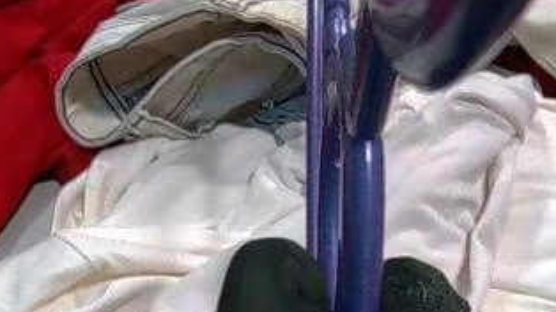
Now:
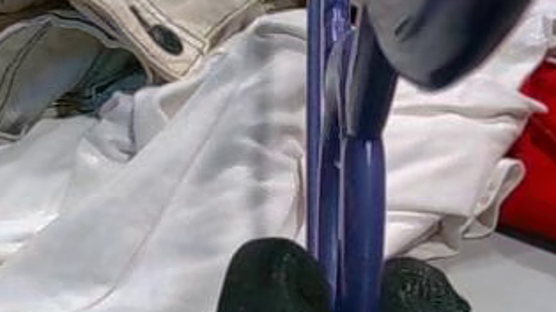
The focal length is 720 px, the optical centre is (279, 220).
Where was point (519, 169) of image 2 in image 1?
out of view
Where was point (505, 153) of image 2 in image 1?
out of view
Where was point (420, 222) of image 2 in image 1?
out of view
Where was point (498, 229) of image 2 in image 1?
out of view
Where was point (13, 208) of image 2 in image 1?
[190, 213]
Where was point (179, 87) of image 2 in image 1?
hidden
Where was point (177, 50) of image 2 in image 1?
hidden
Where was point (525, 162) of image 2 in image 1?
out of view
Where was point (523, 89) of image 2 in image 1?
out of view
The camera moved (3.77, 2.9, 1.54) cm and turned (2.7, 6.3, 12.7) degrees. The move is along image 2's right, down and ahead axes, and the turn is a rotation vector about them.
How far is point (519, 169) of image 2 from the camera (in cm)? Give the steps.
Same point in image 1: out of view, so can't triangulate
Estimated depth ≈ 31.3 cm
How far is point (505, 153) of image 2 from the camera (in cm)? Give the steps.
Same point in image 1: out of view, so can't triangulate
Estimated depth ≈ 33.2 cm
